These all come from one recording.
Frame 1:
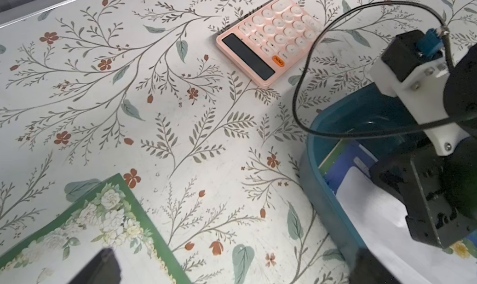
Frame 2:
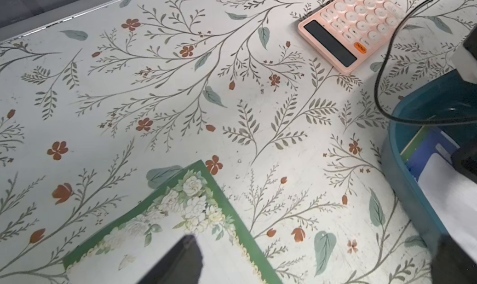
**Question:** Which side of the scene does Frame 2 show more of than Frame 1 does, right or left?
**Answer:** Left.

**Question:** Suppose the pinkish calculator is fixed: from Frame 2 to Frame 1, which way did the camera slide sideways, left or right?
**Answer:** Right.

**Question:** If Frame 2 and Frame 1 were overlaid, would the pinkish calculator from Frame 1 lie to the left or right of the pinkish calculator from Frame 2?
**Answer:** Left.

